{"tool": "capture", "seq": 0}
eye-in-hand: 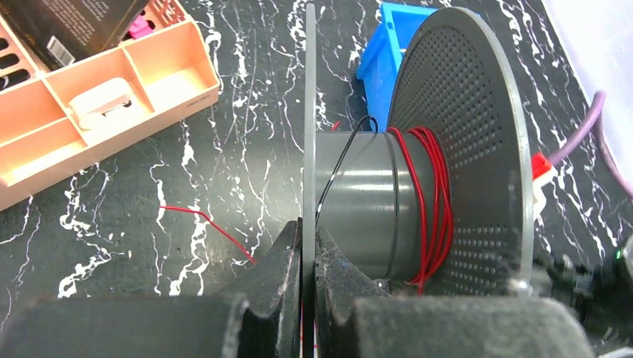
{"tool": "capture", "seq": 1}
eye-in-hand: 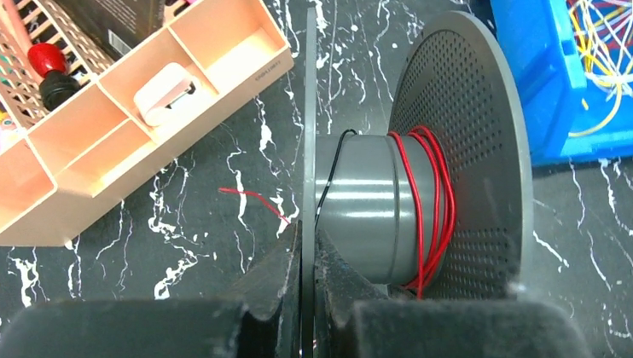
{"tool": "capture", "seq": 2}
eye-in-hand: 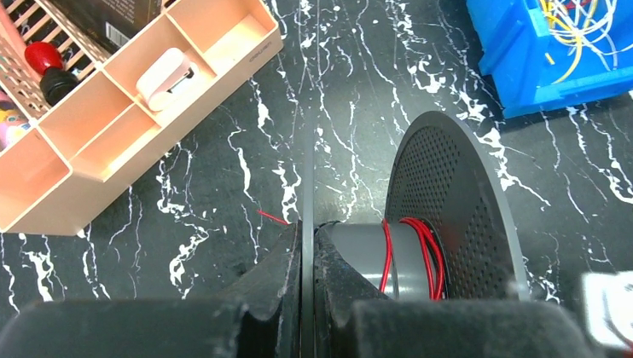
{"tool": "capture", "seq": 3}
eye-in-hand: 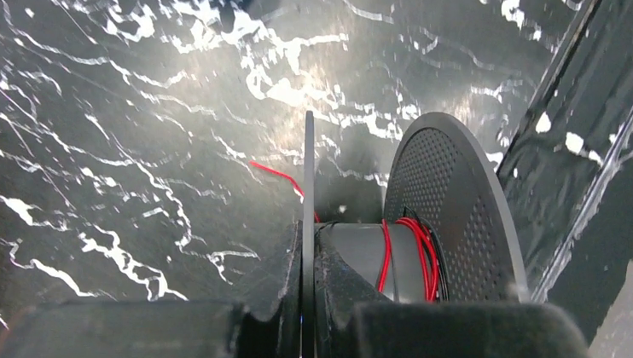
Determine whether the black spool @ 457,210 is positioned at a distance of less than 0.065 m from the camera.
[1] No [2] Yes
[1] No
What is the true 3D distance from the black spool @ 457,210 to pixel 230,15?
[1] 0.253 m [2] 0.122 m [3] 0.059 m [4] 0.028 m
[1] 0.253 m
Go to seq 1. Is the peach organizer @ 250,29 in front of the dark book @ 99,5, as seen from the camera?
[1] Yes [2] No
[2] No
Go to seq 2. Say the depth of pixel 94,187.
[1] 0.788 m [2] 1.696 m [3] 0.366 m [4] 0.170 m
[3] 0.366 m
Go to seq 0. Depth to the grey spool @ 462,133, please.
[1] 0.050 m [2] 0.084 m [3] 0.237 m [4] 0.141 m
[4] 0.141 m
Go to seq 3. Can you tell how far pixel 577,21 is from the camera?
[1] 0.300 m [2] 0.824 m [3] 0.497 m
[1] 0.300 m
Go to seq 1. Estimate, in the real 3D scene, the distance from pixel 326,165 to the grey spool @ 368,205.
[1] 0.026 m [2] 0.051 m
[1] 0.026 m
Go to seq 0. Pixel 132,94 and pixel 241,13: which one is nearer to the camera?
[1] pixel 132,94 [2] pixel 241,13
[1] pixel 132,94
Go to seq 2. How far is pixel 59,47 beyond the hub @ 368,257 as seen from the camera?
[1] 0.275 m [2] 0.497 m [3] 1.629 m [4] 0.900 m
[1] 0.275 m
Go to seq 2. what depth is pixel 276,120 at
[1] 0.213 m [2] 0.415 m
[2] 0.415 m
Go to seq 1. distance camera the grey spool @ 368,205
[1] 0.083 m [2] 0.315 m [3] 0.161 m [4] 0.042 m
[3] 0.161 m
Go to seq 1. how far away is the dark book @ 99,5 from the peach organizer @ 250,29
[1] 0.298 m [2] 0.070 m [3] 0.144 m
[3] 0.144 m
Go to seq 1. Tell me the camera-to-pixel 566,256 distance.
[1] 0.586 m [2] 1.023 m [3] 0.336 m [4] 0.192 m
[3] 0.336 m
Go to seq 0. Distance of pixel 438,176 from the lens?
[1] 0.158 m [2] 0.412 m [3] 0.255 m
[1] 0.158 m
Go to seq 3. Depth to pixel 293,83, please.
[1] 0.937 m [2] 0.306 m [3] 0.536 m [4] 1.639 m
[2] 0.306 m
